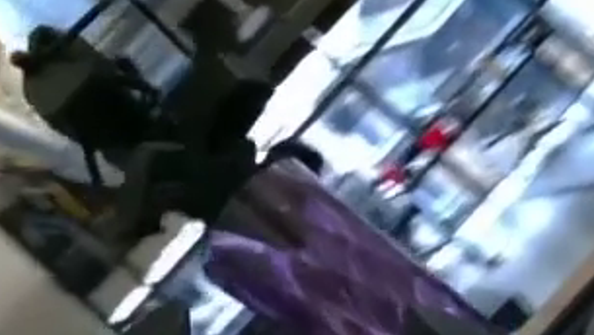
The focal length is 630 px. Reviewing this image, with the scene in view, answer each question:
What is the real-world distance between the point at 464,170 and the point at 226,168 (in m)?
4.298

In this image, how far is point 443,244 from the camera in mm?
4507

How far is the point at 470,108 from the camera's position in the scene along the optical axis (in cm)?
455.6

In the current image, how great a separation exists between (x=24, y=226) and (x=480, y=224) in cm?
295.2

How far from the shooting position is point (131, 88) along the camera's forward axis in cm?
43.7

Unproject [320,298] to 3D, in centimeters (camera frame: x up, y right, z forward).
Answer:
(-7.2, 1.2, 34.5)

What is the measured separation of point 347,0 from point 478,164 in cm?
148.1

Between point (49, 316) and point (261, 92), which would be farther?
point (49, 316)

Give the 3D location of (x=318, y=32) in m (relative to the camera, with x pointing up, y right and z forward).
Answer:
(0.964, 0.142, 4.690)

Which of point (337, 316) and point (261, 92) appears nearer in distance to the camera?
point (337, 316)

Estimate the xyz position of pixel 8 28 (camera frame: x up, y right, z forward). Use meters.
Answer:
(0.640, -1.330, 2.891)

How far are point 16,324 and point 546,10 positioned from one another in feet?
13.469

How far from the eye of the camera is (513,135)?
4.517m

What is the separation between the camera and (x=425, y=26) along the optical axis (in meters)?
4.612

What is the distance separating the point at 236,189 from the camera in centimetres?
39.8

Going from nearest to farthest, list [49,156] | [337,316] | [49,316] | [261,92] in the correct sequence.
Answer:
1. [337,316]
2. [261,92]
3. [49,156]
4. [49,316]

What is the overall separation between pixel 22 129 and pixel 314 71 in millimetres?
2275

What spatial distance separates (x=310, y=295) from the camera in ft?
1.136

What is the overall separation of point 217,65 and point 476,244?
166.50 inches

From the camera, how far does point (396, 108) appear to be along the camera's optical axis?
460.0cm

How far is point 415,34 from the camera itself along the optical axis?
4611 millimetres

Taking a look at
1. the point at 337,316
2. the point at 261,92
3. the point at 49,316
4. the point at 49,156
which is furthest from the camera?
the point at 49,316
